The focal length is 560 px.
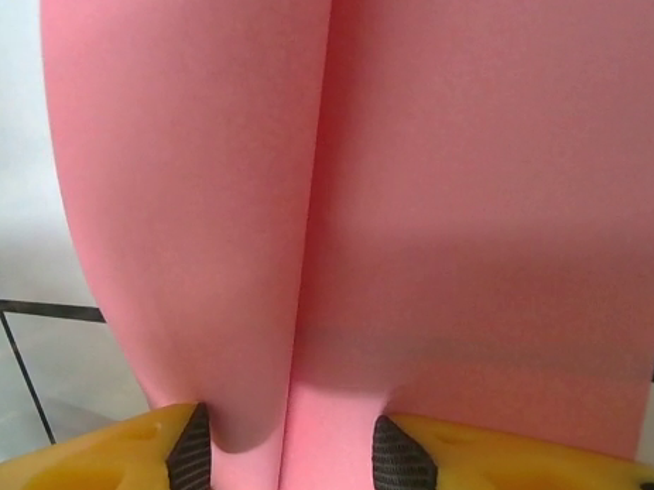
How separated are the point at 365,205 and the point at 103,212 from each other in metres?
0.048

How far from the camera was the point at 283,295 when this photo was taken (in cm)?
8.0

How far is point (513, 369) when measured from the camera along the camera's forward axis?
0.215ft

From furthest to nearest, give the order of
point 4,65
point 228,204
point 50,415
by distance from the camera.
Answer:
1. point 50,415
2. point 4,65
3. point 228,204

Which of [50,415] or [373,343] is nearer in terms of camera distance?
[373,343]

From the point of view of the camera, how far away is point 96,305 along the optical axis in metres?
0.113

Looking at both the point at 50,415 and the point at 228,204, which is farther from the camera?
the point at 50,415

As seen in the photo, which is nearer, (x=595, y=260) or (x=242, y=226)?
(x=595, y=260)

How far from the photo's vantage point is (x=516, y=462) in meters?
0.071

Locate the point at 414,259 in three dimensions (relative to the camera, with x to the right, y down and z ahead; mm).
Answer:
(10, 2, 67)

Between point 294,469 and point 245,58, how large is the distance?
0.068m

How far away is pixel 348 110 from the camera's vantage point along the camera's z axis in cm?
6.4

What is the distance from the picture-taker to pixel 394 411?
0.254 feet

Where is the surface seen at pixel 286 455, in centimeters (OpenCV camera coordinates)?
(-0.7, 3.6, 9.6)

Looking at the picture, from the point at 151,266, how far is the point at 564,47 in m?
0.067

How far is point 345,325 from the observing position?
0.077 metres

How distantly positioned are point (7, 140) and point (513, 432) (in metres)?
0.105

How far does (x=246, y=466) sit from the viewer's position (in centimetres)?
10.1

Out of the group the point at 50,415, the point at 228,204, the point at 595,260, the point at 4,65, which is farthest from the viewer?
the point at 50,415

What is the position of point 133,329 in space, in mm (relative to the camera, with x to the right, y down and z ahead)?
(-35, 15, 100)

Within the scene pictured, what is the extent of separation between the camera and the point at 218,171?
0.076 meters
